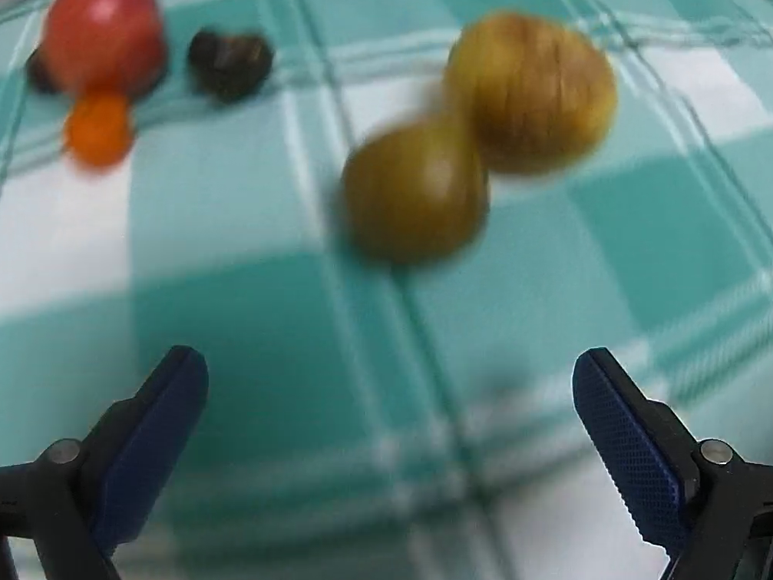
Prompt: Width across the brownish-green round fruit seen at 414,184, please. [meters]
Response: 0.044

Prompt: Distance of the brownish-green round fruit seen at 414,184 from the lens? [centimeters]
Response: 13.1

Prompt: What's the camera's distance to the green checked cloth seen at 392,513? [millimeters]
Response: 119

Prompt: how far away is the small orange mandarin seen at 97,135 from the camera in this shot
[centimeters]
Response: 16.6

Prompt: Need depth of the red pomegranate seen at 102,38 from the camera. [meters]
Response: 0.162

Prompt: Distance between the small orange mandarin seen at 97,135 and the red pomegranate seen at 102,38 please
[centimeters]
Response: 4.2

